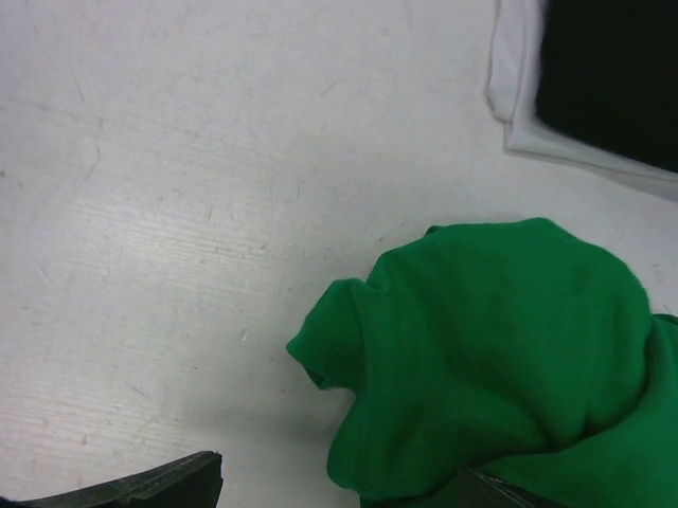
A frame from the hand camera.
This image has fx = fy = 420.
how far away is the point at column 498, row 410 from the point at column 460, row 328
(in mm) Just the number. 38
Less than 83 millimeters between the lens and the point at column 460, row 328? No.
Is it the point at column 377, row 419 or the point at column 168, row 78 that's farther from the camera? point at column 168, row 78
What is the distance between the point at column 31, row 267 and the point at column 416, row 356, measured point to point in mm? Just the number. 199
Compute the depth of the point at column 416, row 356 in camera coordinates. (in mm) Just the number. 197
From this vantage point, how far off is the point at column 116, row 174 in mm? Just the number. 225
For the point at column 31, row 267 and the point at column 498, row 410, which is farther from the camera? point at column 31, row 267
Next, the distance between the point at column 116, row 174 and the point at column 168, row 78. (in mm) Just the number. 63
